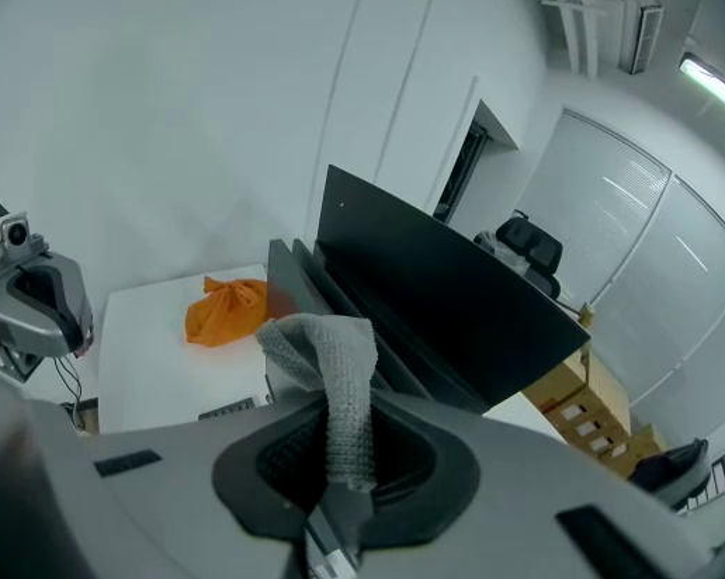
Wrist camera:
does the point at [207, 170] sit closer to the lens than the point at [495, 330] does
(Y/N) N
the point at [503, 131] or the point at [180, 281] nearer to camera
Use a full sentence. Comparing how far the point at [503, 131] and the point at [180, 281] are from the camera, the nearer is the point at [180, 281].
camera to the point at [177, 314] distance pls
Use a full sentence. The distance between the lens and the point at [177, 314] is 54.2 centimetres.
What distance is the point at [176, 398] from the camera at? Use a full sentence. The camera is separated from the point at [176, 398] by 38.1 centimetres.
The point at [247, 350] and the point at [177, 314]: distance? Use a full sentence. Measured point to point, the point at [247, 350] and the point at [177, 314] are 28.1 centimetres apart.
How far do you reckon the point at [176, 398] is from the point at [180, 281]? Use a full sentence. Taking depth into account, the point at [176, 398] and the point at [180, 281] are 44.8 centimetres apart.
